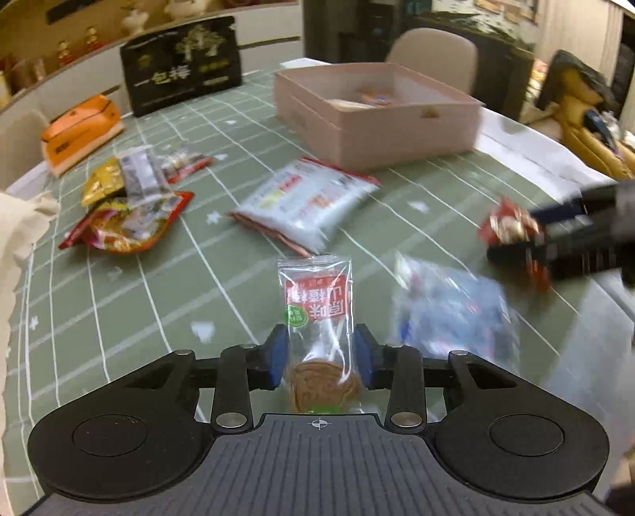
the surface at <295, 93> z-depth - 302 mm
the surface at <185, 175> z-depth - 292 mm
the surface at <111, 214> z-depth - 226 mm
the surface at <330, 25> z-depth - 2384 mm
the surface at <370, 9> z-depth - 1661 mm
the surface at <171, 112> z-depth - 446 mm
